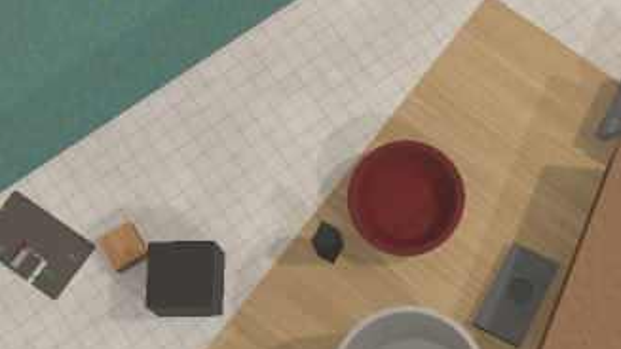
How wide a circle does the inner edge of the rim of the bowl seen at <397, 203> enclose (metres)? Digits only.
0.08

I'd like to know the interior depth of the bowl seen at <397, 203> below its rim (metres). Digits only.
0.03

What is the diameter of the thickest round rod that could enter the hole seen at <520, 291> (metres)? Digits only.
0.02

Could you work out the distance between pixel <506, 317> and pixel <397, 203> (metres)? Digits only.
0.13

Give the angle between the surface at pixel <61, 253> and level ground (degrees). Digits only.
0

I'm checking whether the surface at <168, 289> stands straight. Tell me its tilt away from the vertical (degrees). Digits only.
90

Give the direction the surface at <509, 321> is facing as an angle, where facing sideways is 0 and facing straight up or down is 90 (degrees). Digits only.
90

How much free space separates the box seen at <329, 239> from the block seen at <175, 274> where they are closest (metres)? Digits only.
0.08

